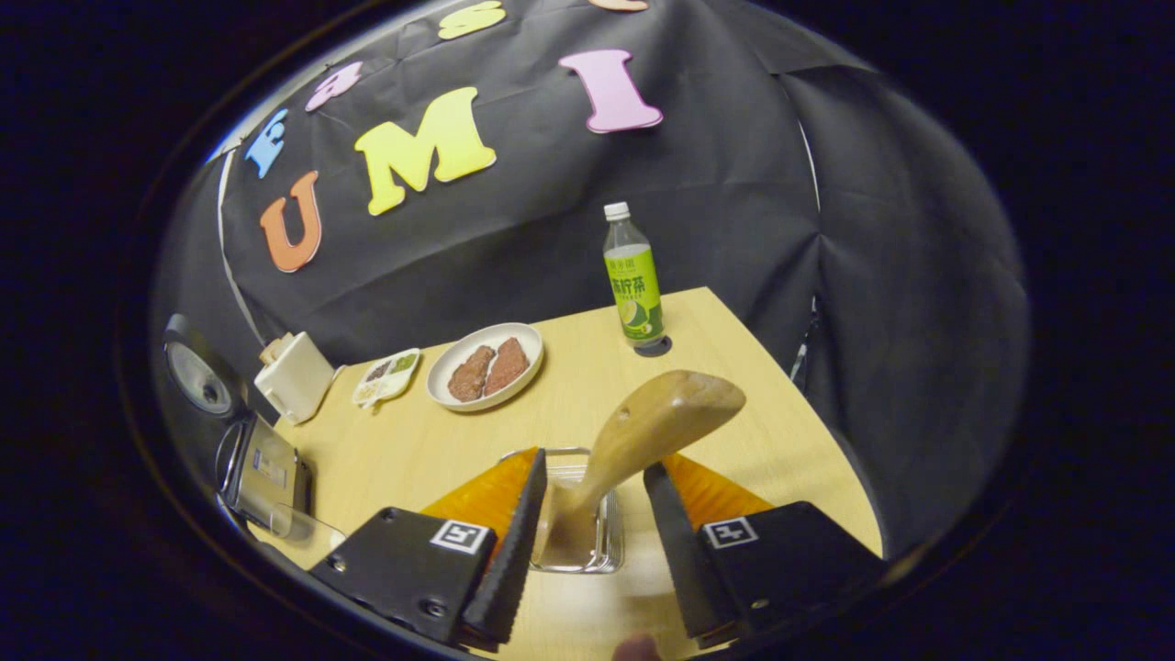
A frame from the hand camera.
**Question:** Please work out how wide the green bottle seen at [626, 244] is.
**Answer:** Something like 5.5 cm.

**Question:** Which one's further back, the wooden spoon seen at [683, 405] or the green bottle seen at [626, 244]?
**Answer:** It would be the green bottle.

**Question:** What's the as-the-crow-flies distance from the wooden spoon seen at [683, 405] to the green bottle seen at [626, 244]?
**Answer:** Estimated: 28.6 cm.

